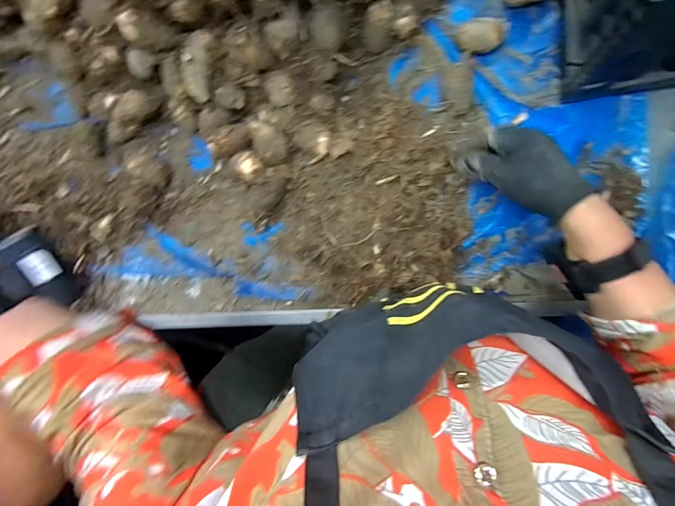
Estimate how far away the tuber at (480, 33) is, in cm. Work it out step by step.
Edges: (454, 35), (505, 35)
True span ≈ 6.6 cm
Span in the image = 505 − 454 = 51 px
Focal length ≈ 340 px
Depth = focal length × true span ÷ span in the image = 340 × 6.6 ÷ 51 = 44.0 cm
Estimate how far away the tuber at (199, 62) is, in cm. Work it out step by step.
Edges: (200, 30), (196, 102)
True span ≈ 9.0 cm
Span in the image = √((200 − 196)² + (102 − 30)²) = 72 px
Depth = focal length × true span ÷ span in the image = 340 × 9.0 ÷ 72 = 42.5 cm
